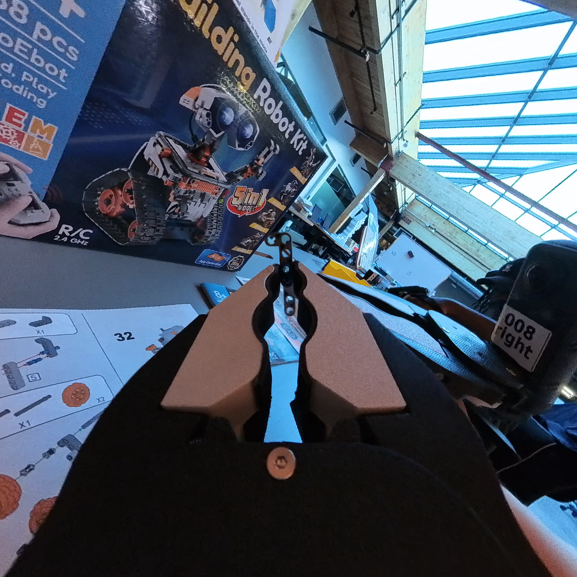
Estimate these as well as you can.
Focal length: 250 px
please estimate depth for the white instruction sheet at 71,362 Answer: 0.141 m
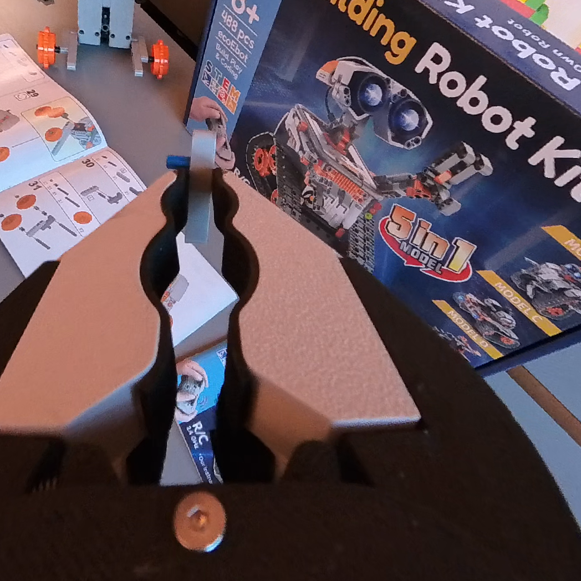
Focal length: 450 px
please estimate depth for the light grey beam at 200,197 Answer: 0.138 m
